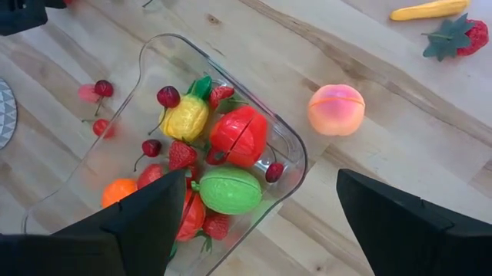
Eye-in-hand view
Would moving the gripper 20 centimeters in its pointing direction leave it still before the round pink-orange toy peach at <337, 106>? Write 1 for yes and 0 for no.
0
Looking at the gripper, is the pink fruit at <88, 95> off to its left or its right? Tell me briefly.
Left!
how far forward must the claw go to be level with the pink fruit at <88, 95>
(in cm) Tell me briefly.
Still 23.2 centimeters.
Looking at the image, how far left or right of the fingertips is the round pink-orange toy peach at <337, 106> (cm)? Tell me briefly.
Around 7.5 centimeters right.
